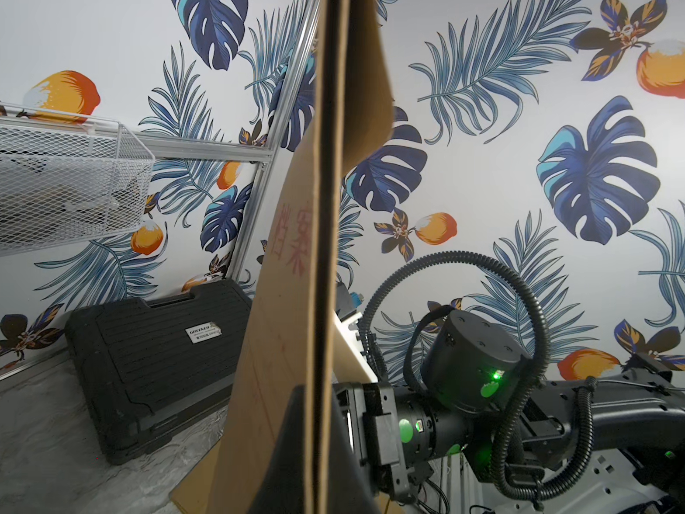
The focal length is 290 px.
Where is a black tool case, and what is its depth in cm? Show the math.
Pixel: (154, 359)
Endpoints: (151, 301), (192, 424)
Apparent size = sqrt((192 - 151)^2 + (424 - 301)^2) = 130 px
Real size ≈ 25.6 cm
Depth = focal length * real size / apparent size = 290 * 25.6 / 130 = 57.1 cm
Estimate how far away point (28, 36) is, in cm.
34.1
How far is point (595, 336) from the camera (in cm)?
59.0
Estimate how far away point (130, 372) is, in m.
0.489
